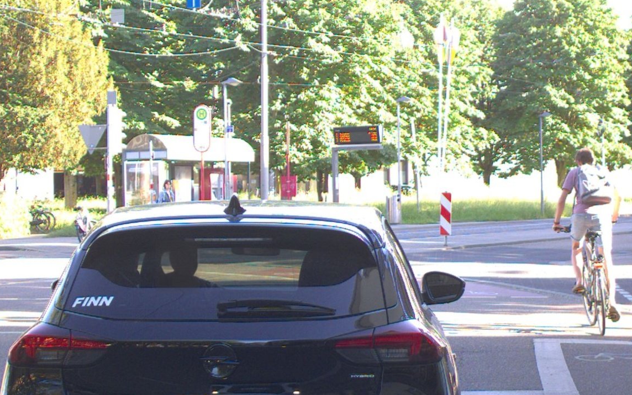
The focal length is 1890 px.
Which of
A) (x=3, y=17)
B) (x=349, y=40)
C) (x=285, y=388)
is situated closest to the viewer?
(x=285, y=388)

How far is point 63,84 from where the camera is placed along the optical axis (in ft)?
204

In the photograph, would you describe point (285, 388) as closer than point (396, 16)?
Yes

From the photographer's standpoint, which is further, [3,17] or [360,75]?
[360,75]

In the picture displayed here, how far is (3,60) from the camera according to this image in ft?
206

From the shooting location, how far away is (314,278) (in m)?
6.77

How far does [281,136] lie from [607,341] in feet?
155

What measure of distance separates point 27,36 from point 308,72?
15664mm

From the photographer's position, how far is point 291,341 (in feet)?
21.4

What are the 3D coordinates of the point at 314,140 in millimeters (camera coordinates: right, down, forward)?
(-58, -2285, 76050)

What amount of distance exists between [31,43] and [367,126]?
16.6 metres

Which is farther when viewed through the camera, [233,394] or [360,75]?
[360,75]

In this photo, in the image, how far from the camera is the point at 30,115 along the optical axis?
62077mm

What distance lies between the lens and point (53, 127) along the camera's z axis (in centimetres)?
6288

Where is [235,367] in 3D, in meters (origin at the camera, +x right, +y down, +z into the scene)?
(-0.27, 0.58, 6.47)

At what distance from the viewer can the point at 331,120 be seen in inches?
2987

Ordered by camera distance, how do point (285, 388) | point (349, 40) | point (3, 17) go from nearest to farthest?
point (285, 388)
point (3, 17)
point (349, 40)

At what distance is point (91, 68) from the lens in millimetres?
63002

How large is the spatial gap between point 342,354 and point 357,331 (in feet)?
0.45

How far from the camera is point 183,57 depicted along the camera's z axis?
77898 mm

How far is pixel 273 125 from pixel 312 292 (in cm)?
6914

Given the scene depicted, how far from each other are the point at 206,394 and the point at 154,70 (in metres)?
72.2

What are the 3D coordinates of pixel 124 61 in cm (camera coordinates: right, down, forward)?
(-649, -457, 6436)
